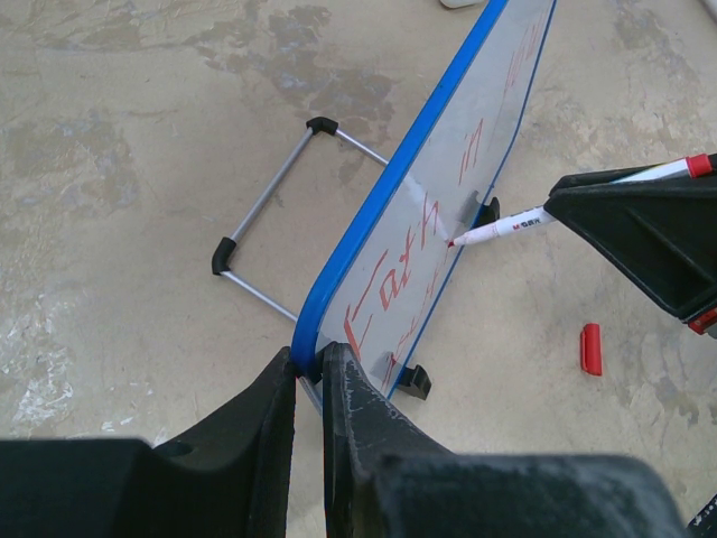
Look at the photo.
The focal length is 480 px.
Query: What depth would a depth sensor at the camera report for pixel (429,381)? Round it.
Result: 33 cm
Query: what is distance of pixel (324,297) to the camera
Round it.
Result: 12 cm
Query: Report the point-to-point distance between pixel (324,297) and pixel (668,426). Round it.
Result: 40 cm
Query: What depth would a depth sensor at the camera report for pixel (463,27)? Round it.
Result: 47 cm
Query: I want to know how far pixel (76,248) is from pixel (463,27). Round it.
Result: 40 cm
